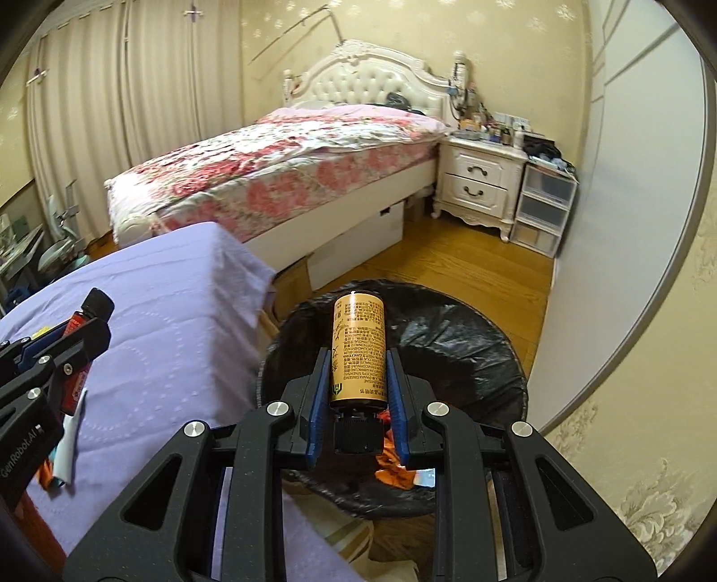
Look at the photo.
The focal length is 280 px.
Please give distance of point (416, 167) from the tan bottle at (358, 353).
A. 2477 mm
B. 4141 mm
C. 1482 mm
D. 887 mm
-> C
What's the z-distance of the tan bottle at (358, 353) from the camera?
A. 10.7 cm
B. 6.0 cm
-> A
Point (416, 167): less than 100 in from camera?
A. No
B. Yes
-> B
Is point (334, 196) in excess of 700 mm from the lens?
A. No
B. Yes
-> B
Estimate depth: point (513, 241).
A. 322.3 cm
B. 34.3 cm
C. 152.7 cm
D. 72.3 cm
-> C
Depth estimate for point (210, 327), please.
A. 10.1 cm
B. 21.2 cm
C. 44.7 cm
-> B
